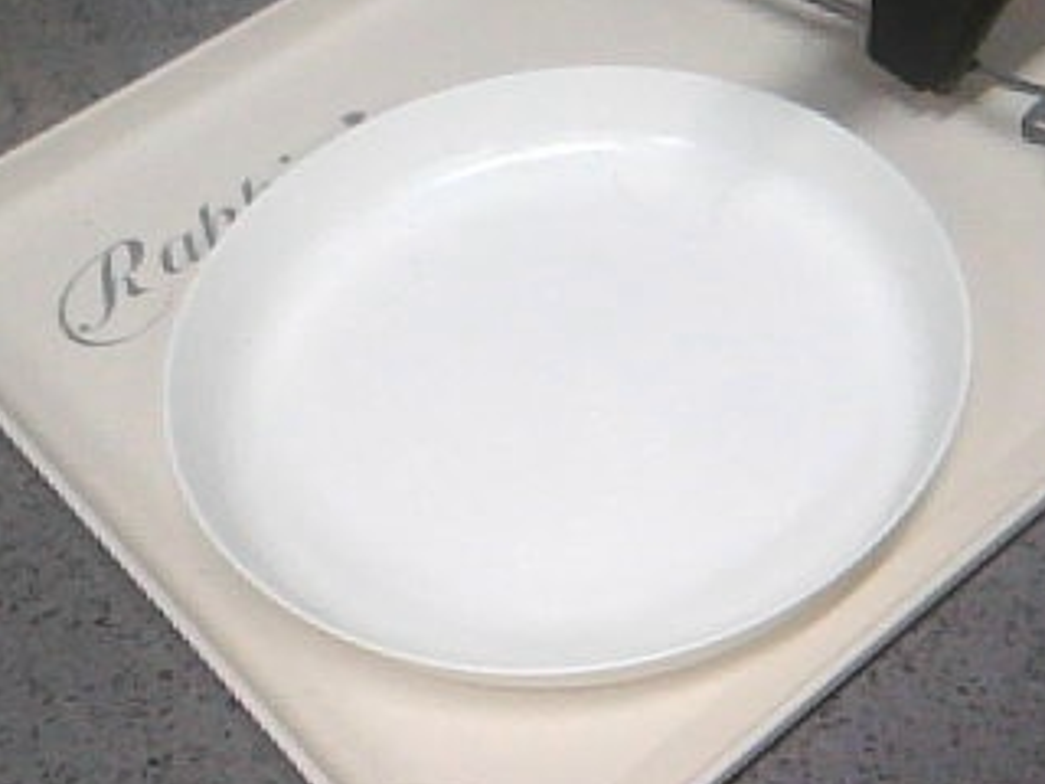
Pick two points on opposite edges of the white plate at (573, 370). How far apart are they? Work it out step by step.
Physical span ~ 18.0 cm
Opposite edges: (168, 375), (964, 375)
Span in pixels = 964 - 168 = 796 px
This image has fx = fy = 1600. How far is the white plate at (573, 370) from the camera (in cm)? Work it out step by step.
Depth = focal length * physical span / span in pixels = 1600 * 18.0 / 796 = 36.2 cm
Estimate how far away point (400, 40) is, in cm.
46.1
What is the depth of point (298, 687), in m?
0.34
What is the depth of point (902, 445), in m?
0.35
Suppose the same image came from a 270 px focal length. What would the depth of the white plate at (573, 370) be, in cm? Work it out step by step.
Depth = focal length * physical span / span in pixels = 270 * 18.0 / 796 = 6.1 cm
